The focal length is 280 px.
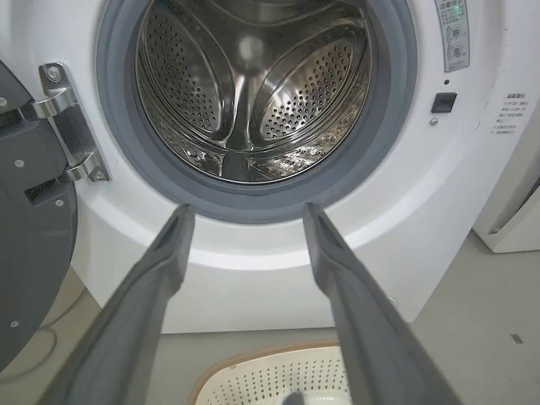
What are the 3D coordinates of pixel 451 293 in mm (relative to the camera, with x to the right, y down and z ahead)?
(429, 217, 673)

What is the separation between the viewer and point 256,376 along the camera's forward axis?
1.468 ft

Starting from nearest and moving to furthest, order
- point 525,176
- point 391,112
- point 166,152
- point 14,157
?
point 14,157
point 391,112
point 166,152
point 525,176

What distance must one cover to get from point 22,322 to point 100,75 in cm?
29.9

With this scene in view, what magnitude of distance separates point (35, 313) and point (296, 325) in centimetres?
44.0

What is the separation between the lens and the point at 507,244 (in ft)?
2.377

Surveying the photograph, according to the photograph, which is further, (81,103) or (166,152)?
(166,152)

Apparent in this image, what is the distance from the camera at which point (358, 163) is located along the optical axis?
353mm

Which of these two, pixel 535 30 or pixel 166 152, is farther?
pixel 166 152

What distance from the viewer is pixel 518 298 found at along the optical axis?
2.165 feet

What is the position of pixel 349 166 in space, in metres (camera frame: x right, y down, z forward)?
(0.102, -0.047, 0.366)

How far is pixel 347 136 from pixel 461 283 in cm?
55.3

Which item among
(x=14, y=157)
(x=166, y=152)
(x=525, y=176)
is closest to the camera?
(x=14, y=157)

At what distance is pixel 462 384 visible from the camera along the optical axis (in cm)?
52.0

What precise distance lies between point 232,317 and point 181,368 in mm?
151

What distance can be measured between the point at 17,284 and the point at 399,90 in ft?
1.528

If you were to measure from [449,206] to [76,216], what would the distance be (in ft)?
1.585

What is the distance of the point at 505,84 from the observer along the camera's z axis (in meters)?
0.280

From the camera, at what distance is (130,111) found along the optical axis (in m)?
0.303

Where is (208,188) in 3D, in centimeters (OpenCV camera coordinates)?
(-9.6, -2.1, 42.2)

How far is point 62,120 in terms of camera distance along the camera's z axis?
286 mm

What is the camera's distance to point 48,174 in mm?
265

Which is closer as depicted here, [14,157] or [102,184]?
[14,157]
